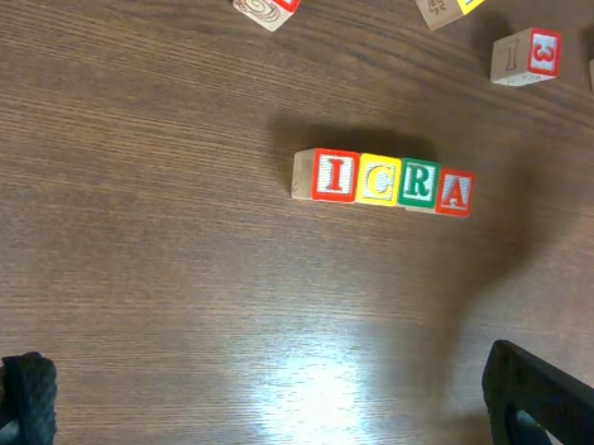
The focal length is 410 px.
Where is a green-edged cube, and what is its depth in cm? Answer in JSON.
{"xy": [421, 171], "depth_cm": 26.1}
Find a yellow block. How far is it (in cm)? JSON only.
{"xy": [378, 172], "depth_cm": 25.2}
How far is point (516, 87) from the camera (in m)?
0.319
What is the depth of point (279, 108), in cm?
25.9
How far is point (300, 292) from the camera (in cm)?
27.7
